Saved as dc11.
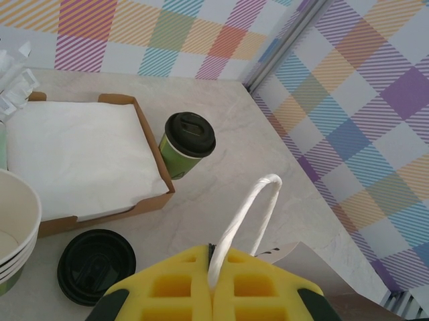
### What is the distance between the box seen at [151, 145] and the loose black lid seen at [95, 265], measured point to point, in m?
0.208 m

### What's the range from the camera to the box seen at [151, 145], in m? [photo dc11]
0.456 m

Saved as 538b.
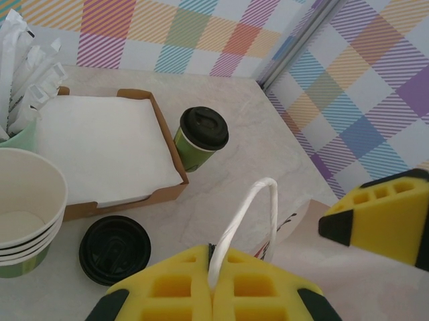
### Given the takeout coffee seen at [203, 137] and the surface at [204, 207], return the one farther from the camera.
The surface at [204, 207]

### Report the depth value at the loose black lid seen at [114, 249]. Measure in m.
0.353 m

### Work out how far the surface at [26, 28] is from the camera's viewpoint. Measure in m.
0.240 m

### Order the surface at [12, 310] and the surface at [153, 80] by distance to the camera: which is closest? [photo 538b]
The surface at [12, 310]

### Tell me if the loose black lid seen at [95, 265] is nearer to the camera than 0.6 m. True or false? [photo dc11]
True

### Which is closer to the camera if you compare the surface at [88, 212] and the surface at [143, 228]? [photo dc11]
The surface at [88, 212]

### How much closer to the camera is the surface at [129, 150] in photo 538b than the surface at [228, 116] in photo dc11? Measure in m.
0.288 m

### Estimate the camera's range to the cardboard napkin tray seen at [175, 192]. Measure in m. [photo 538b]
0.442 m

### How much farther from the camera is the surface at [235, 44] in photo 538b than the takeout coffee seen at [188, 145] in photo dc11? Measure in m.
0.298 m

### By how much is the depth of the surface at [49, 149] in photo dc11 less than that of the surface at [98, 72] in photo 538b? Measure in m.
0.186 m

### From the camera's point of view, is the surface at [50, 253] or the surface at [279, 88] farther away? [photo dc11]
The surface at [279, 88]

